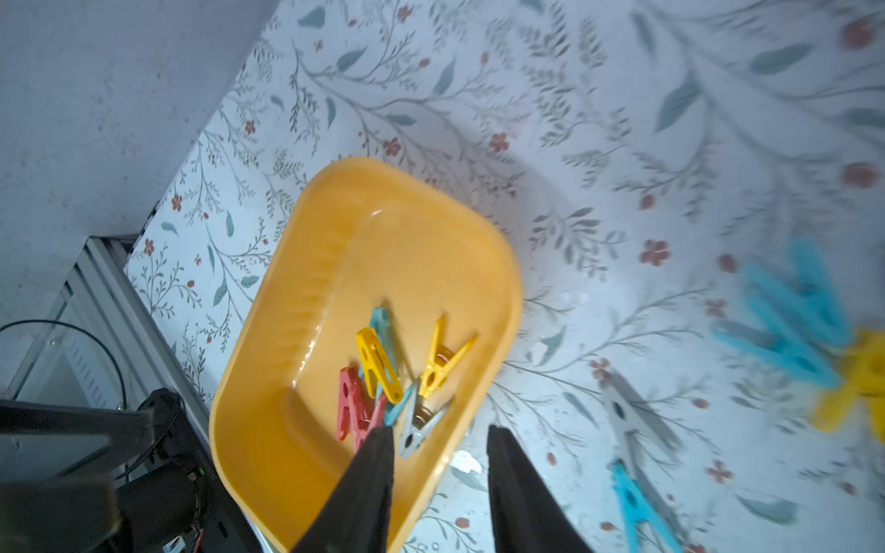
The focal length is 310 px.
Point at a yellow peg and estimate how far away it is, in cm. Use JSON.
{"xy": [376, 363], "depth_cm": 23.1}
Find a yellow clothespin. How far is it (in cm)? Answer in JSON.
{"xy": [444, 360], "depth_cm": 23.6}
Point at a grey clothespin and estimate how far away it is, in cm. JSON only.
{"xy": [631, 419], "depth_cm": 20.3}
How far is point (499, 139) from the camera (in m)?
0.235
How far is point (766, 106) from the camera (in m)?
0.186
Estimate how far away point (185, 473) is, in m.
0.298
